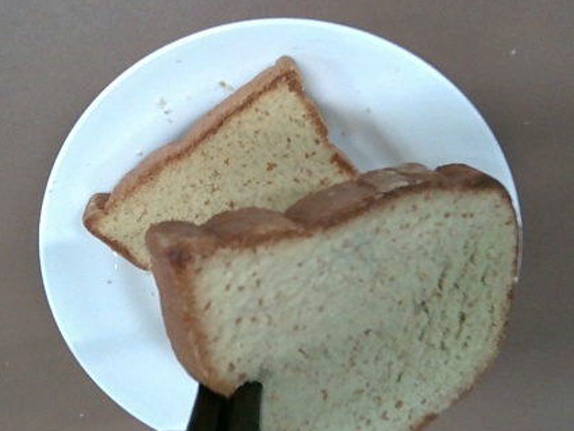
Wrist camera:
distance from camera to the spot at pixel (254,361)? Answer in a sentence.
The distance from the camera to the spot at pixel (254,361) is 15.8 cm.

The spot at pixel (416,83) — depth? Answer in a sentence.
The spot at pixel (416,83) appears at a camera distance of 22.4 cm.

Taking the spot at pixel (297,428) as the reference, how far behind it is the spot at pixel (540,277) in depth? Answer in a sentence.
Along the viewing axis, the spot at pixel (540,277) lies beyond the spot at pixel (297,428) by 12.0 cm.

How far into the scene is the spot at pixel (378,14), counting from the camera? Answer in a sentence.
The spot at pixel (378,14) is at a depth of 24.6 cm.

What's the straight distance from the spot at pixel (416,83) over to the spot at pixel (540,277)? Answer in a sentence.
Taking depth into account, the spot at pixel (416,83) and the spot at pixel (540,277) are 13.9 cm apart.

